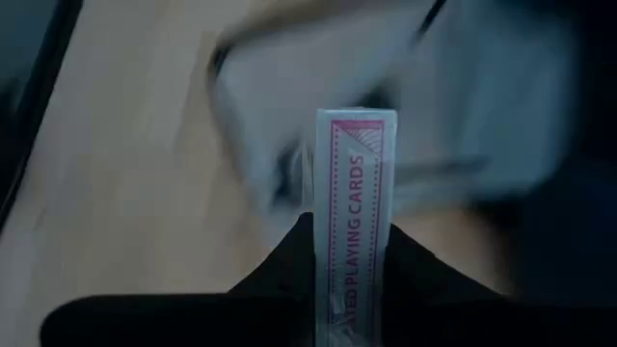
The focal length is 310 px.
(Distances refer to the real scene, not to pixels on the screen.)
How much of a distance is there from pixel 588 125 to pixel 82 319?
0.425 meters

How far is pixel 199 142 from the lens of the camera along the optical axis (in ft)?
1.058

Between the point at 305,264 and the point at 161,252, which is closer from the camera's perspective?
the point at 305,264

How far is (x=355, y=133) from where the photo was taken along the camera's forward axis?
7.4 cm

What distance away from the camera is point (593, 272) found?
0.950 ft

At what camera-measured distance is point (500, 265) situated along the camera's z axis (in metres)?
0.368

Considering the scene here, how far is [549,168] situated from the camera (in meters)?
0.322

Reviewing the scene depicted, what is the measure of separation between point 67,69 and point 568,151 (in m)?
0.515

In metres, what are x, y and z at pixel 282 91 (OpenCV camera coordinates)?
(-0.033, -0.095, 0.355)

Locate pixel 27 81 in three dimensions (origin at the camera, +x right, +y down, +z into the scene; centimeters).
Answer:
(-27.3, -9.0, 29.7)

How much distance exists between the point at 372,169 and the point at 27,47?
391mm

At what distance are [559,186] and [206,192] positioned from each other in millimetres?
355

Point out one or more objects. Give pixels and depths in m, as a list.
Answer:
- card box (351,208): 0.077 m

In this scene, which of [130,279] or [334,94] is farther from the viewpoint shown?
[334,94]

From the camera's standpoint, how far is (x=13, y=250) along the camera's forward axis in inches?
10.52

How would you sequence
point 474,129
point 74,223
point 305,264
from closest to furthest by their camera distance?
point 305,264, point 74,223, point 474,129

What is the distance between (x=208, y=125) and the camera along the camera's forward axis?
32.8 cm

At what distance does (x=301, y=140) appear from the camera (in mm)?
347
